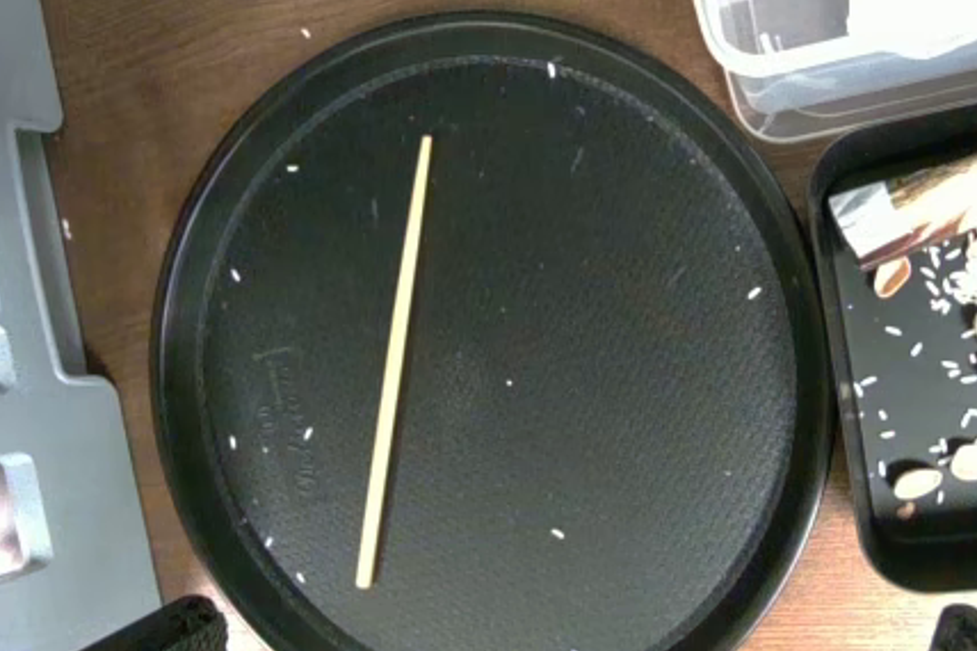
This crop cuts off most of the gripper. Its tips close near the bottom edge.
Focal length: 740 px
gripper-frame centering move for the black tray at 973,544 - 17.0 centimetres right, 12.9 centimetres down
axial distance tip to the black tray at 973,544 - 18.6 centimetres
